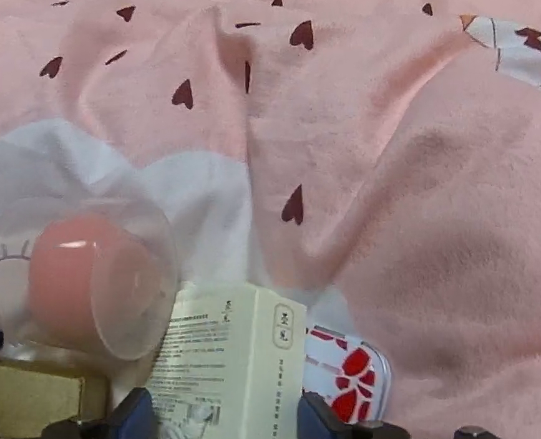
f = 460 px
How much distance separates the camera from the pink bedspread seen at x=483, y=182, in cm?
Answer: I'd say 12.9cm.
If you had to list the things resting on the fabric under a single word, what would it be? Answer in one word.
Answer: Containers
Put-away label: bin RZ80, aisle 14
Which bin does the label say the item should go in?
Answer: It should go in bin RZ80.
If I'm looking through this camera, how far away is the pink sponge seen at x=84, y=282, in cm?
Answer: Roughly 14.7cm from the viewpoint.
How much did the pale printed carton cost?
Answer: Can't tell from the photo.
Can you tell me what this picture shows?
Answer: A clear plastic container with something pink inside, a pale printed carton, a gold-coloured box and a red-patterned tin sit on pink fabric with dark hearts.
